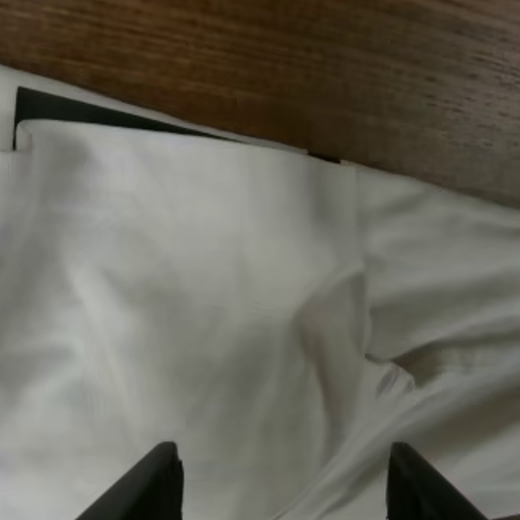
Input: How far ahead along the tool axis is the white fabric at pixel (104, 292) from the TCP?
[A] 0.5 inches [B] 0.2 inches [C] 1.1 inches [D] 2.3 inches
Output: [D] 2.3 inches
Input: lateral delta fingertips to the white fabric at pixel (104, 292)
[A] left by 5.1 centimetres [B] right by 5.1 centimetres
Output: [A] left by 5.1 centimetres
